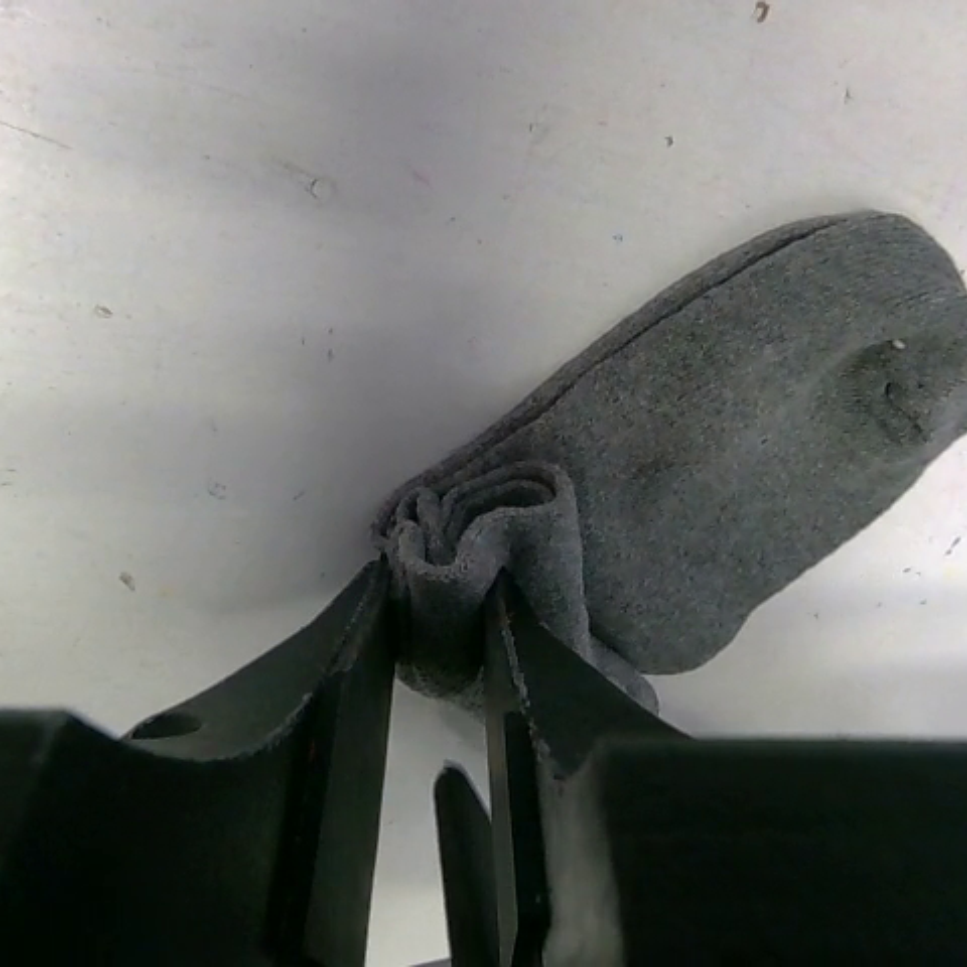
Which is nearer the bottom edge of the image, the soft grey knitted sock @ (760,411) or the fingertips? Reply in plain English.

The fingertips are nearer the bottom of the image than the soft grey knitted sock @ (760,411).

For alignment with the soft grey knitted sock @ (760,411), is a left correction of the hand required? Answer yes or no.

No.

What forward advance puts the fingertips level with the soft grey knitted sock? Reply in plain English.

3.5 cm in the pointing direction.

